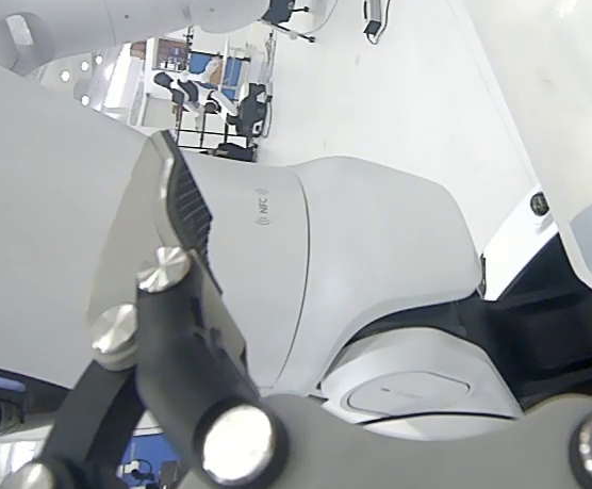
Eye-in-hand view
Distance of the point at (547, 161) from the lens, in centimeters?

Approx. 33.0 cm

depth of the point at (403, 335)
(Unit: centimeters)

Approx. 51.2 cm

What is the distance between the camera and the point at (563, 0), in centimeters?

Approx. 39.9 cm

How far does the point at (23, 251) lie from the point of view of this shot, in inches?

Approx. 14.9 in

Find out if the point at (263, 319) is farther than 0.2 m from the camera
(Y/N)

Y

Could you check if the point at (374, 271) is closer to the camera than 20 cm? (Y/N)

N

